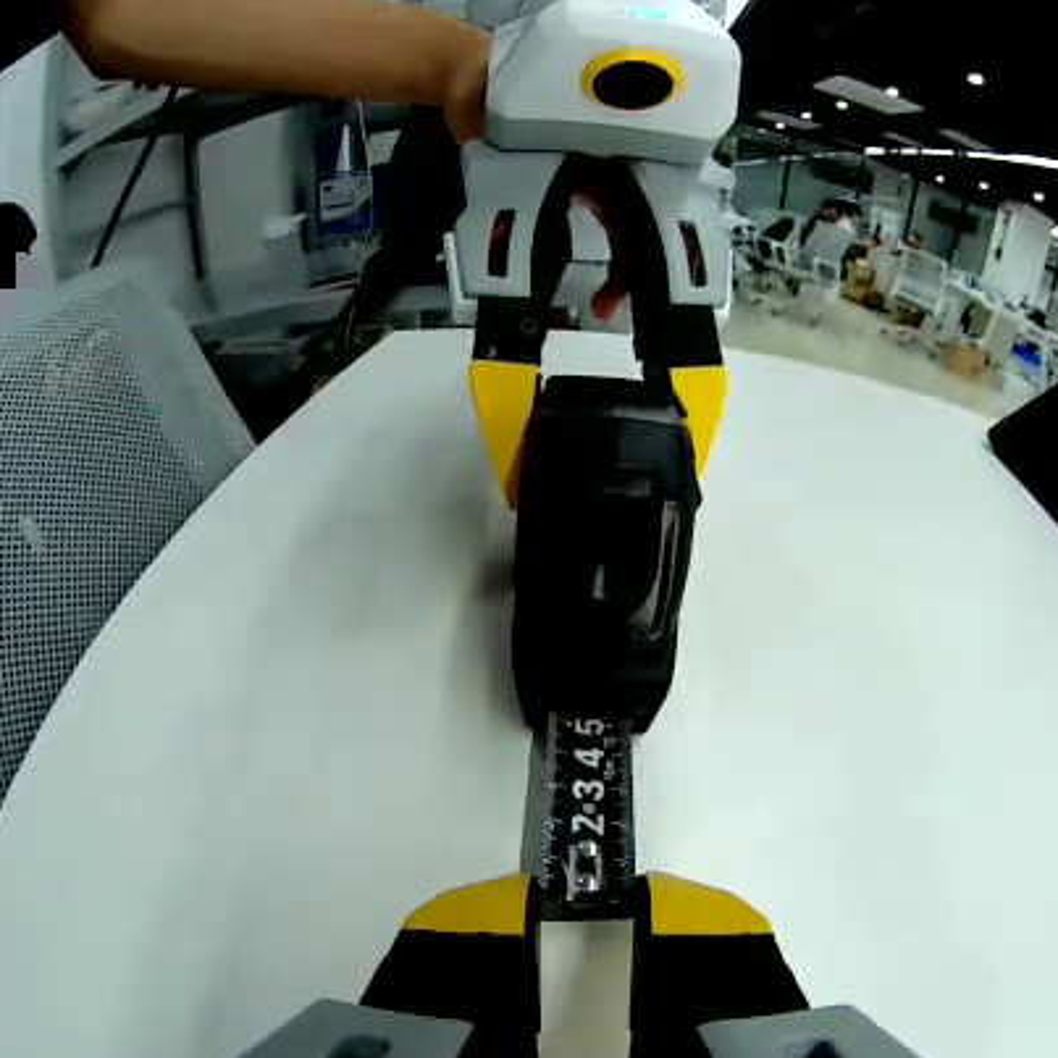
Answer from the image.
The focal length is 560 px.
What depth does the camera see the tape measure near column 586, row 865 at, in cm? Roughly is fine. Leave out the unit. 12
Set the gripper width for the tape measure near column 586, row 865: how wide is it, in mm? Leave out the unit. 21
